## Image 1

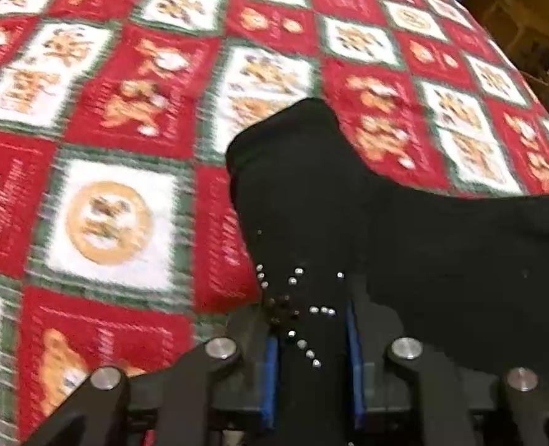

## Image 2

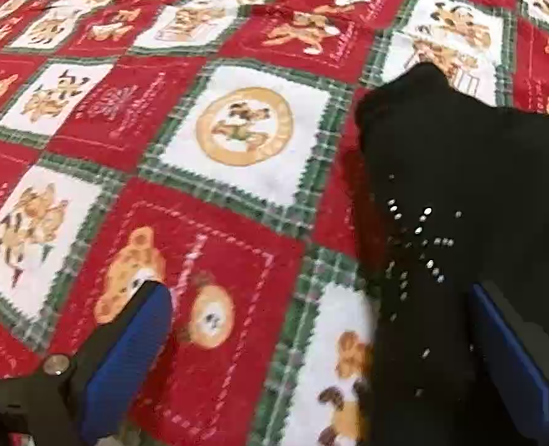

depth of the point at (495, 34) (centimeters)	20.4
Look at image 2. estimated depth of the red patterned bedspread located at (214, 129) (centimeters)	17.6
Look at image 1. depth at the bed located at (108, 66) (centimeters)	24.9
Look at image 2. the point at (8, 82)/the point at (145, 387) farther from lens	point at (8, 82)
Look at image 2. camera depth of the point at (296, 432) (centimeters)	11.0
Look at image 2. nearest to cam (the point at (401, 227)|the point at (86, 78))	point at (401, 227)
